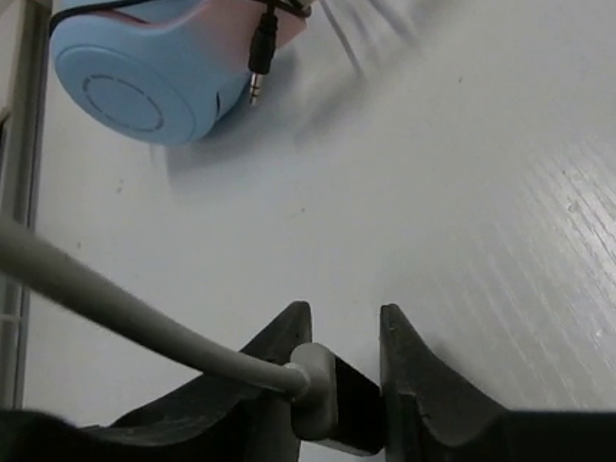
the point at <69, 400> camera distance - 26.3 cm
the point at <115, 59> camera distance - 21.5 cm
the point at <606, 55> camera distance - 14.9 cm
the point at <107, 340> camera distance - 26.1 cm
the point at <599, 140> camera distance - 14.1 cm
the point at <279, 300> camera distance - 19.7 cm
